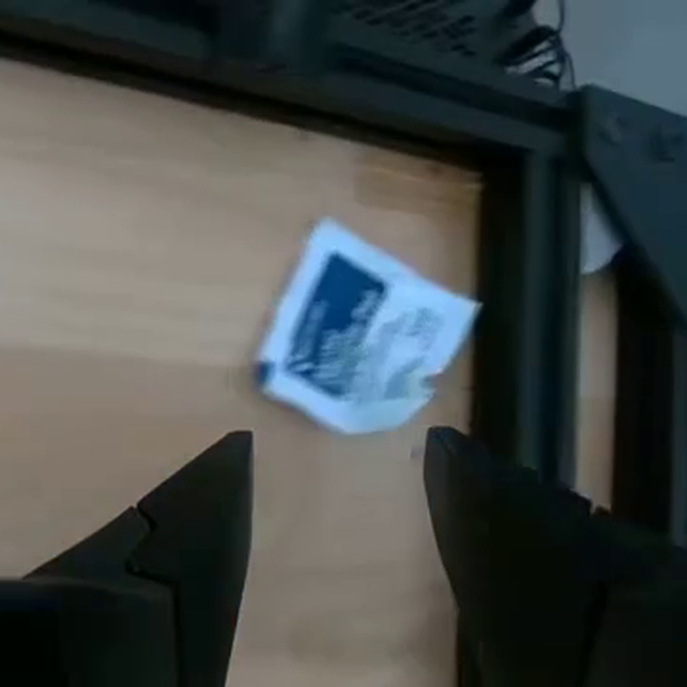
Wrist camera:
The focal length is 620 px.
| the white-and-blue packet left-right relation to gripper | right |
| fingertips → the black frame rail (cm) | 7.8 |
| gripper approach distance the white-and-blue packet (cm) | 5.1 |
